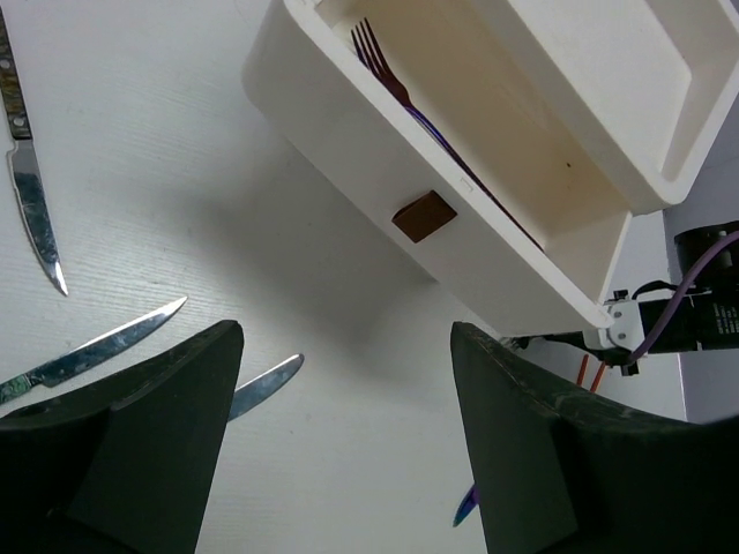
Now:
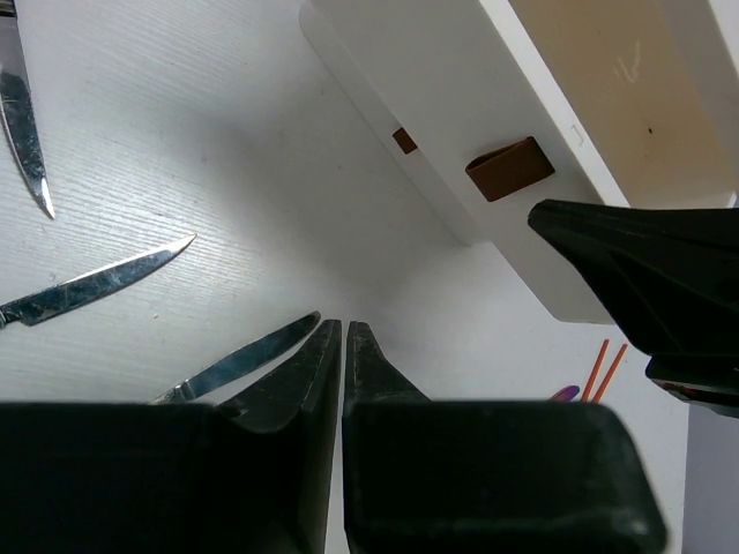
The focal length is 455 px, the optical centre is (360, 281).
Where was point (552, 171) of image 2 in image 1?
[455, 214]
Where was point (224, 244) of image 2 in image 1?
[213, 302]
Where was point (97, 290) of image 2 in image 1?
[106, 351]
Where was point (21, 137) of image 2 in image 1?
[38, 232]
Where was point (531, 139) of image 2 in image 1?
[433, 191]
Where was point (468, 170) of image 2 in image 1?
[393, 220]
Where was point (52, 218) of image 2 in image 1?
[66, 295]
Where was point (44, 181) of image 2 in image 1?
[58, 266]
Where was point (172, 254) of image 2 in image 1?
[167, 316]
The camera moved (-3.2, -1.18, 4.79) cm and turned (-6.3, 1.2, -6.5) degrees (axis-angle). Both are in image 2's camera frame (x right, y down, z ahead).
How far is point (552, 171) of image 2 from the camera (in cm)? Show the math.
Match in image 1: (455, 214)
Lens distortion: small
Without the rotation = (455, 214) rotated by (6.3, -1.2, 6.5) degrees = (457, 173)
Parallax in x = 457 - 552 = -95 px
Pixels from centre = 457 - 360 = 97 px
Depth = (focal length * move right - pixels from centre * move ahead) / parallax = (455 * (-3.2) - 97 * 4.79) / (-95) = (-1456 - 464.63) / (-95) = -1920.63 / (-95) = 20.2 cm
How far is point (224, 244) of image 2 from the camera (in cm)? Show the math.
Match in image 1: (213, 302)
Lens distortion: small
Without the rotation = (213, 302) rotated by (6.3, -1.2, 6.5) degrees = (203, 234)
Parallax in x = 203 - 224 = -21 px
Pixels from centre = 203 - 360 = -157 px
Depth = (focal length * move right - pixels from centre * move ahead) / parallax = (455 * (-3.2) - (-157) * 4.79) / (-21) = (-1456 - (-752.03)) / (-21) = -703.97 / (-21) = 33.5 cm
